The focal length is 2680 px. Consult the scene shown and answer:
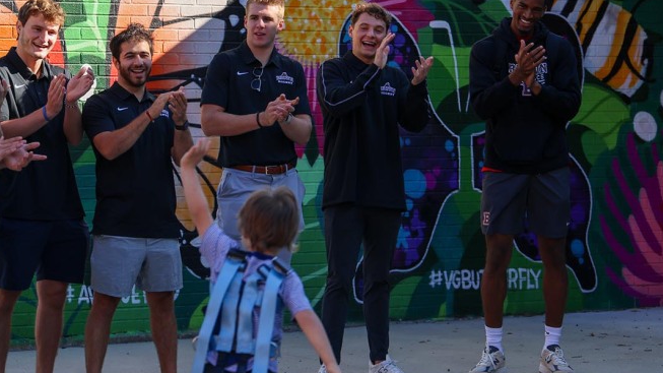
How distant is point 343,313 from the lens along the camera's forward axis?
592 inches

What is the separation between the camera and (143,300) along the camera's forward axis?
729 inches

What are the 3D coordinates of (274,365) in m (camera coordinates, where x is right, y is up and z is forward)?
(-0.20, -0.63, 9.40)

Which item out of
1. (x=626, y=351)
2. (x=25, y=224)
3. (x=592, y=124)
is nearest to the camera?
(x=25, y=224)

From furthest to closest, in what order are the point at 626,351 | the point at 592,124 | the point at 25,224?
1. the point at 592,124
2. the point at 626,351
3. the point at 25,224

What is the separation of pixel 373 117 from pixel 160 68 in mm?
3616

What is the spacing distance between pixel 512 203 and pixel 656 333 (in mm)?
3684

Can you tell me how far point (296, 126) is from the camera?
14367mm

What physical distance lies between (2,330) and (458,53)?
24.1 ft

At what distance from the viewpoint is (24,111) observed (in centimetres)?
1385

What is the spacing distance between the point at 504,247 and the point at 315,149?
3904 millimetres

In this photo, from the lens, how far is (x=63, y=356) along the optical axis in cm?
1728

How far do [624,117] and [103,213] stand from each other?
8.16m

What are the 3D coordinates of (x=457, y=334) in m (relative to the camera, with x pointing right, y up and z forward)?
(0.89, -1.05, 19.04)

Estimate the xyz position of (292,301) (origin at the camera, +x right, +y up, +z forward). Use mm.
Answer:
(-138, -410, 9569)

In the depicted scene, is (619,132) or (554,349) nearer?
(554,349)

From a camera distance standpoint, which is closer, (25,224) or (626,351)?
(25,224)

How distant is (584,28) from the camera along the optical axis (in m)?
21.2

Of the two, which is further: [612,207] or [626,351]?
[612,207]

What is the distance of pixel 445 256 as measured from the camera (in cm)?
2040

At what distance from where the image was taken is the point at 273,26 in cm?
1454

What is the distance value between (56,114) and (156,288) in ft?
4.03

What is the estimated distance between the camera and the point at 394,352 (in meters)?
17.7
